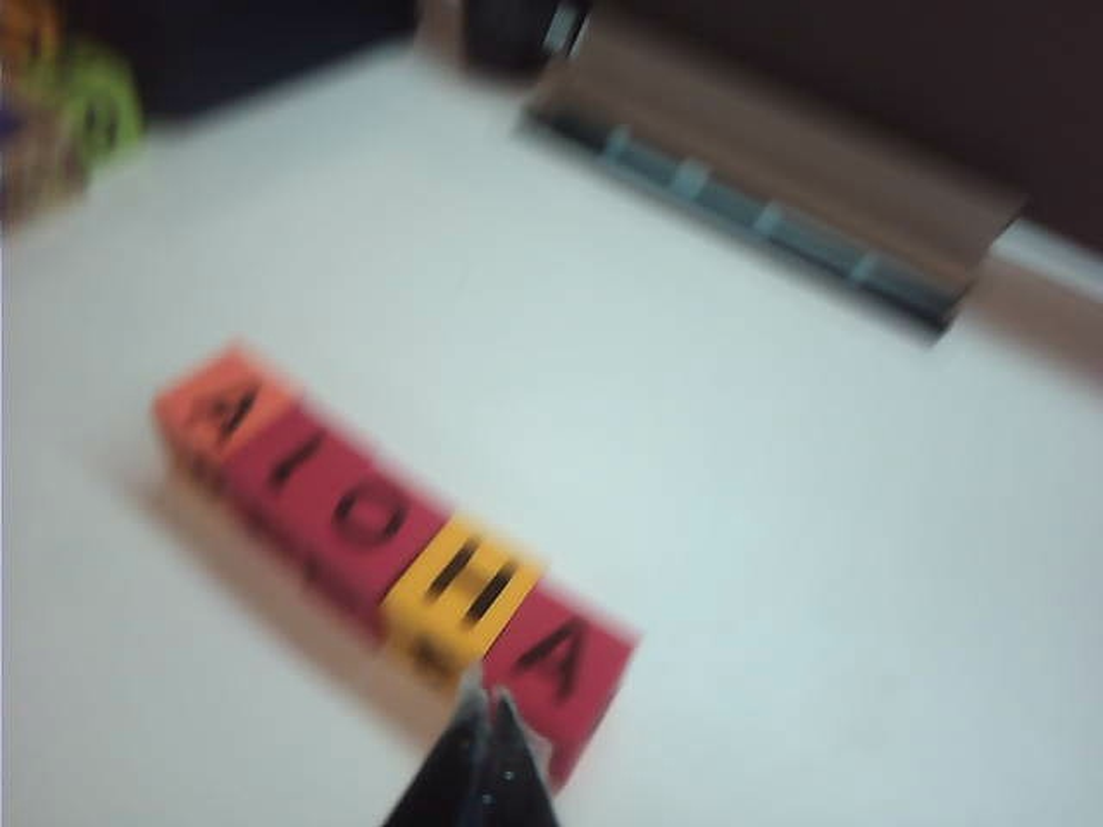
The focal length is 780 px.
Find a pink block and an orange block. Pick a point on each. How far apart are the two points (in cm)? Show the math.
Pink block: at (304, 483), depth ~ 35.3 cm
Orange block: at (219, 405), depth ~ 37.5 cm
Gap in the image plane ~ 5.9 cm
Depth gap = 37.5 - 35.3 = 2.2 cm
Straight-line distance = sqrt(gap in the image plane**2 + depth gap**2) = sqrt(5.9**2 + 2.2**2) = 6.3 cm
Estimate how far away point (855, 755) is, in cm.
35.6
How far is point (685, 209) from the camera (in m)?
0.598
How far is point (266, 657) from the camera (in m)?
0.355
